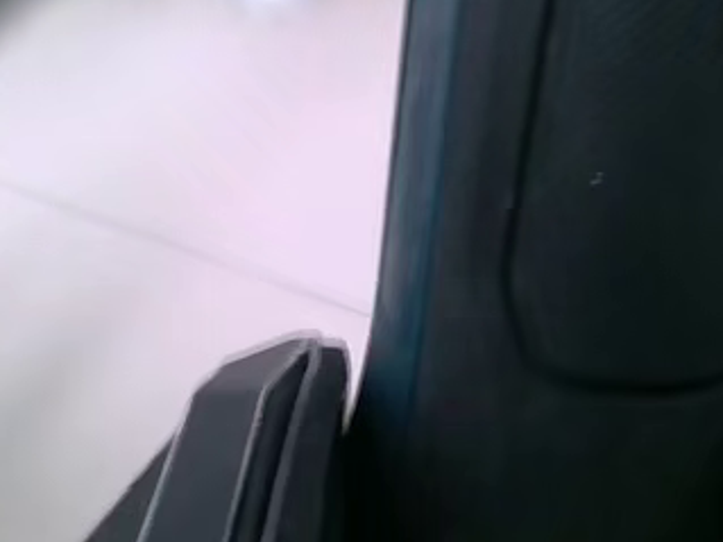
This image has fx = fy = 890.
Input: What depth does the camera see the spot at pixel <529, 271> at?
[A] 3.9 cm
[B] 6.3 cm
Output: B
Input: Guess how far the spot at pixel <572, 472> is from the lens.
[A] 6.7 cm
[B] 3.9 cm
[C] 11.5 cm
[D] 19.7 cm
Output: A
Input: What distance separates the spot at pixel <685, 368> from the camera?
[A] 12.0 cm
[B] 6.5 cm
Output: B
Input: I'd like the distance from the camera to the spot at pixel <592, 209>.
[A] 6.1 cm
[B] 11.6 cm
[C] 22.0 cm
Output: A
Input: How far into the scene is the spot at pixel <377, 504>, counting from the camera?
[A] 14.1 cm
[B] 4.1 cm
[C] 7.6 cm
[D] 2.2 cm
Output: C
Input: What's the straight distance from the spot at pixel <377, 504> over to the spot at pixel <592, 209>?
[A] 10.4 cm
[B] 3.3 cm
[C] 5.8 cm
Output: B
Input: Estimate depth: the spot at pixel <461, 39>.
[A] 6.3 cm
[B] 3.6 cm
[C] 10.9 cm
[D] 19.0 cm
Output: A
